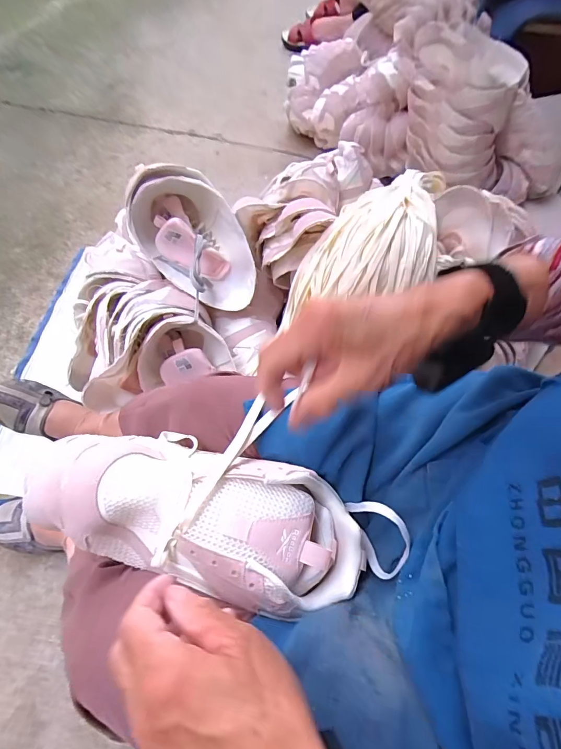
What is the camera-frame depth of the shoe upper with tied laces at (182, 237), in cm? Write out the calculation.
Edge pixels: (135, 170), (250, 304)
Real size across the line of sight ≈ 30.3 cm
Size in pixels = √((250 - 135)² + (304 - 170)²) = 177 px
Focal length ≈ 380 px
Distance from the camera = focal length · real size / size in pixels = 380 · 30.3 / 177 = 65.1 cm
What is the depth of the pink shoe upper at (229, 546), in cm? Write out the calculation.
Edge pixels: (26, 472), (366, 564)
Real size across the line of sight ≈ 28.6 cm
Size in pixels = √((366 - 26)² + (564 - 472)²) = 352 px
Distance from the camera = focal length · real size / size in pixels = 380 · 28.6 / 352 = 30.9 cm
